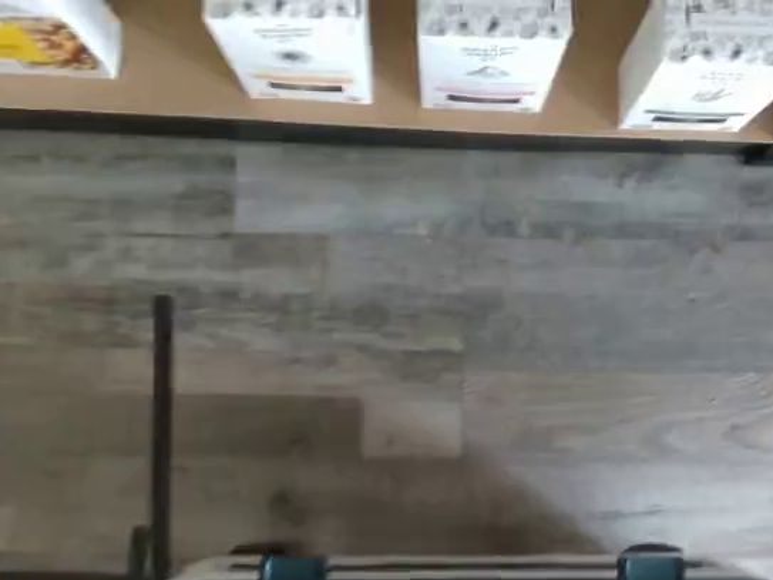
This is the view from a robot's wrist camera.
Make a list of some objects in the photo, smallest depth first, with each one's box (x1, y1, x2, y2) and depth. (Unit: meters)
- white box: [417, 0, 572, 113]; 0.714 m
- white box: [204, 0, 373, 104]; 0.732 m

